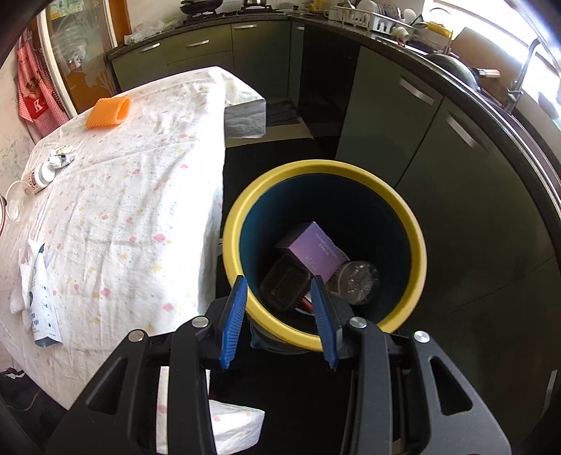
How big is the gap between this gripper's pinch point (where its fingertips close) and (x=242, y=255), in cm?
11.6

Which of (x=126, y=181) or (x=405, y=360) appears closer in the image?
(x=405, y=360)

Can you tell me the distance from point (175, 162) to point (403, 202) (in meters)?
0.281

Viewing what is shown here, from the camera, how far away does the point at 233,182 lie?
1.104m

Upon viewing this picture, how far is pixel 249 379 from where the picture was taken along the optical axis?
2.150ft

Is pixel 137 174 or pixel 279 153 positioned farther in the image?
pixel 279 153

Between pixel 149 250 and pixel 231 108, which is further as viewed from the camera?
pixel 231 108

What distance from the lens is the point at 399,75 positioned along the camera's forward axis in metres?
0.408

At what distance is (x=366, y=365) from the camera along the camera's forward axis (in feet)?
0.174

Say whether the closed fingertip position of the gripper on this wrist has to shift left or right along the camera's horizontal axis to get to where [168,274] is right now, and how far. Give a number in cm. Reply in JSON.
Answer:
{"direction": "left", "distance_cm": 8.8}

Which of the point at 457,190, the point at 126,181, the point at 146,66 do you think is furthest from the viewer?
the point at 146,66

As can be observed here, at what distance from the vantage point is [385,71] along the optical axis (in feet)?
1.478

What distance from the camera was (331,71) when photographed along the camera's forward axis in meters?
0.748

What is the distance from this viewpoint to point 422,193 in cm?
48.2

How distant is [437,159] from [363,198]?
12.43 inches

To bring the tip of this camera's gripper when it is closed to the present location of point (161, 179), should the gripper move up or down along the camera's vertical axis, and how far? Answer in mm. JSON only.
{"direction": "up", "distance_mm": 90}

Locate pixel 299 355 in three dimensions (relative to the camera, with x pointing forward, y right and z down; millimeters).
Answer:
(706, 78, 472)

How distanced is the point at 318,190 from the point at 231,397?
0.791m

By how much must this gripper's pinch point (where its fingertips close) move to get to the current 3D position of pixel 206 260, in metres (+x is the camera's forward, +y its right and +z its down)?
(0.082, -0.075, -0.004)

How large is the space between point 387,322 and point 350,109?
813mm

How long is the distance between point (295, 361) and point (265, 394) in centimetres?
17.6

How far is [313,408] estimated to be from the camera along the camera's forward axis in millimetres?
594

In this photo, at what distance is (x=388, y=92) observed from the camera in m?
0.483

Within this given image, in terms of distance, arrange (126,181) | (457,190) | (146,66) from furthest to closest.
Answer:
(146,66) > (457,190) > (126,181)

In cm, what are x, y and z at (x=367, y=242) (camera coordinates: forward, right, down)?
(30.6, 13.3, 2.0)

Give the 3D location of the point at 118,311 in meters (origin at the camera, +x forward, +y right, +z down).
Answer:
(0.132, -0.132, 0.068)

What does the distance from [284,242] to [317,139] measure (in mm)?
1034
